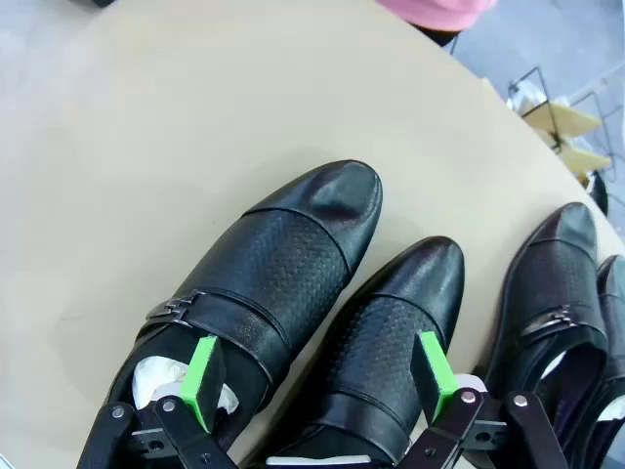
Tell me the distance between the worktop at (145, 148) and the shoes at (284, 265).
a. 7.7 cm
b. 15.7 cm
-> b. 15.7 cm
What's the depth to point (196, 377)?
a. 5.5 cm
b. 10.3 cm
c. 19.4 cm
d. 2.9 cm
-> b. 10.3 cm
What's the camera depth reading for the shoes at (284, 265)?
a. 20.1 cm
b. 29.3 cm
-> a. 20.1 cm
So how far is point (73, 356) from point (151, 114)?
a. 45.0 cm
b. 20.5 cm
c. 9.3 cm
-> b. 20.5 cm
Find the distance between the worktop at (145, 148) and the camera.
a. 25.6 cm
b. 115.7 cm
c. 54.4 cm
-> a. 25.6 cm
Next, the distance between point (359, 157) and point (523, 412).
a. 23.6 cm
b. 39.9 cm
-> a. 23.6 cm
